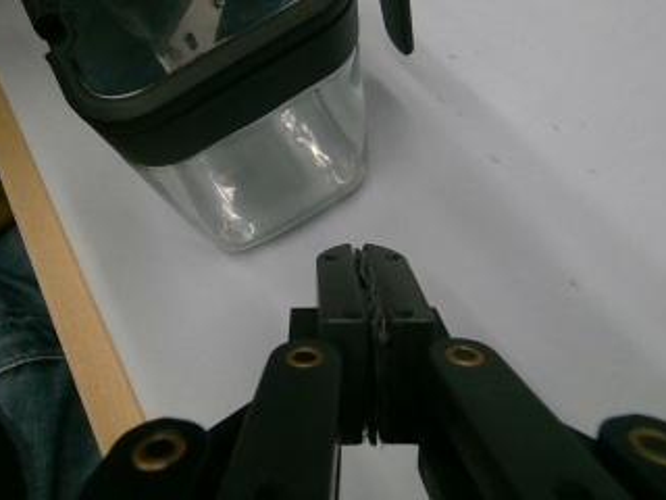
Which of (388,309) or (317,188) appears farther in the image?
(317,188)

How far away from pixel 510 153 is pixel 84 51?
0.478ft

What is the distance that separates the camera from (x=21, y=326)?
0.822ft

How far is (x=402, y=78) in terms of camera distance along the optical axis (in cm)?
19.3

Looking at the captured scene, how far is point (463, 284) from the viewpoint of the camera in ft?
0.523

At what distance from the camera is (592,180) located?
168 millimetres

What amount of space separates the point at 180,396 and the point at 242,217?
0.220 ft

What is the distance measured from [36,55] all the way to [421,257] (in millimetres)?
219

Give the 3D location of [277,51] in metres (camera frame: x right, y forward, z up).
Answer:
(-0.012, 0.095, 0.042)

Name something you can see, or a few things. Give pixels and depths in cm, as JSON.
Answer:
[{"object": "jar", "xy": [275, 157], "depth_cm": 13.2}]

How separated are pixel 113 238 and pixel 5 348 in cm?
12.1

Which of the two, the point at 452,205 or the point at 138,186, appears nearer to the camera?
the point at 452,205

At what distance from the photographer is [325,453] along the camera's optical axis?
51 mm

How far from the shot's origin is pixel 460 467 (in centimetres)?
6.1

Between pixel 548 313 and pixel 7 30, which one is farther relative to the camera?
pixel 7 30

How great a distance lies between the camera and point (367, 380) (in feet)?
0.255

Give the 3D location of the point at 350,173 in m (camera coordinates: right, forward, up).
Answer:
(0.006, 0.165, 0.028)

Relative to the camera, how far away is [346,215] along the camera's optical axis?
17.4 centimetres
